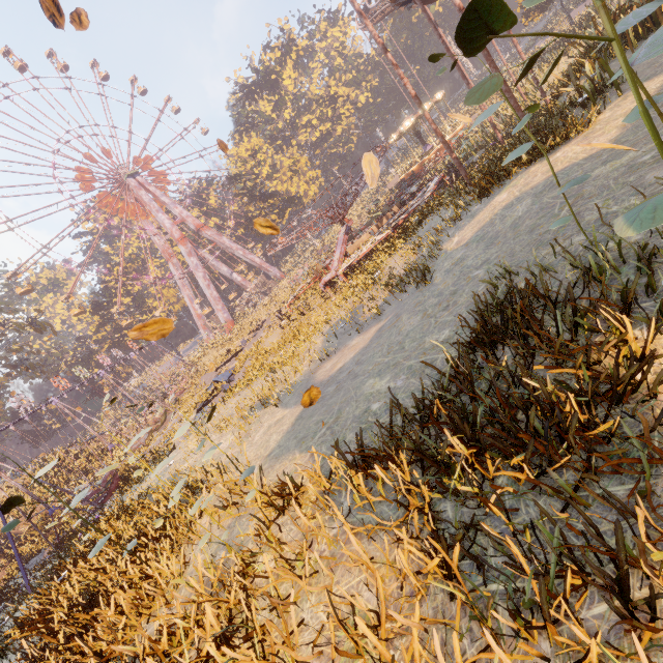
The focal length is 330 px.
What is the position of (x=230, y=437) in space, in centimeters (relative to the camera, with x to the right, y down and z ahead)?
(-244, 257, 801)

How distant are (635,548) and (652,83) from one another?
9341 mm

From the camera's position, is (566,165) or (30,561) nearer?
(566,165)

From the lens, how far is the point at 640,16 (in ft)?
6.84

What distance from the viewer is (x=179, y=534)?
5.16 metres

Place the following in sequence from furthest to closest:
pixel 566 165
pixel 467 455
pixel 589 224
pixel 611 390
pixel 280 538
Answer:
pixel 566 165
pixel 589 224
pixel 280 538
pixel 467 455
pixel 611 390

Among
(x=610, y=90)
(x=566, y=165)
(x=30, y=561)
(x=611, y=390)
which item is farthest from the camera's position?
(x=30, y=561)

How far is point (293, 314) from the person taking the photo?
66.5 ft

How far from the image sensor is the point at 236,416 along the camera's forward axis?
8.69 m

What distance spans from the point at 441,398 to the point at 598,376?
4.58 ft

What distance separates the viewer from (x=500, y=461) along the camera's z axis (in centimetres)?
224

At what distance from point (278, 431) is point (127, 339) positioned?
6085 centimetres

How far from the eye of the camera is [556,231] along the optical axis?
4.68 metres

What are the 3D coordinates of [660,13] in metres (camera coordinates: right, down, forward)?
(9.03, -8.72, 9.10)

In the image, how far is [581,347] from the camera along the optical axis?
250 centimetres

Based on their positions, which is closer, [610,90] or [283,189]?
[610,90]

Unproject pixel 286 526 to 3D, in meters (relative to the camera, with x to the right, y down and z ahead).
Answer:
(-0.49, 2.12, 3.60)

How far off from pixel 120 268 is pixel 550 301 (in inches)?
2176

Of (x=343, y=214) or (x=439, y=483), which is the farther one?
(x=343, y=214)

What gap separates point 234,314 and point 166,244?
16379 mm

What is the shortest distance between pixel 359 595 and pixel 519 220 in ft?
20.9

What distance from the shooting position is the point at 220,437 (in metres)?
8.52

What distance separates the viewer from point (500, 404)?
2.71 m
